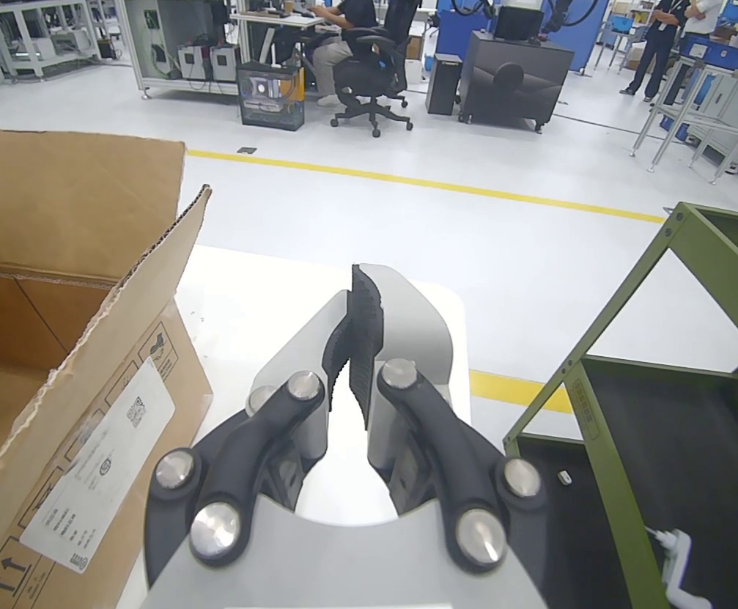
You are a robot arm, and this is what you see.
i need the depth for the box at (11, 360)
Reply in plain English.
Approximately 37.0 cm.
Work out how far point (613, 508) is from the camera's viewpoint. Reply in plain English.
I'd estimate 50.9 cm.
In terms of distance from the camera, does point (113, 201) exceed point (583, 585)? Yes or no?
no
